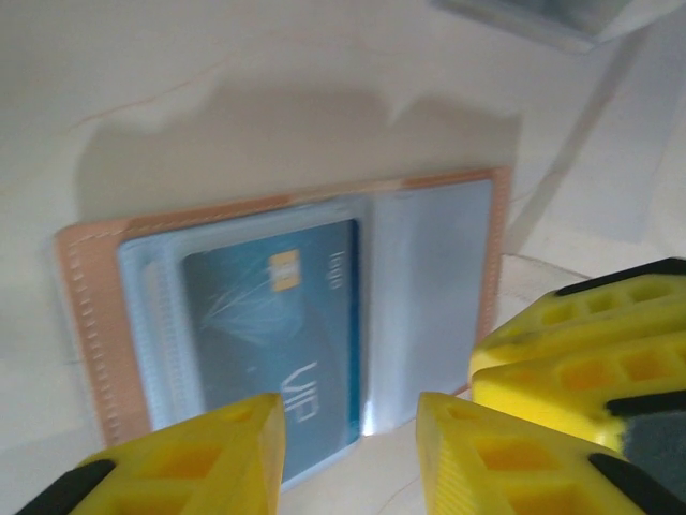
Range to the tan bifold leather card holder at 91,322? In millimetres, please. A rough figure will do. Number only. 102
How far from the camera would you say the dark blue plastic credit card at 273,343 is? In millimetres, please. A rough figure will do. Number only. 122
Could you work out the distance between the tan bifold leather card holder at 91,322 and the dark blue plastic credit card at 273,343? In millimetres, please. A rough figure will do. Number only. 47
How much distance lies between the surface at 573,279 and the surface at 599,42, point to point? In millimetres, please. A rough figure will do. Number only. 128
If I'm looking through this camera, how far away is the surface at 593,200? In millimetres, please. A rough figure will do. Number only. 242
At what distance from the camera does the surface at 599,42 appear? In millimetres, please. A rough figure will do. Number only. 200
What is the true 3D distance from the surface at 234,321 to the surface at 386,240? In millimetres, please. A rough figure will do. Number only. 58
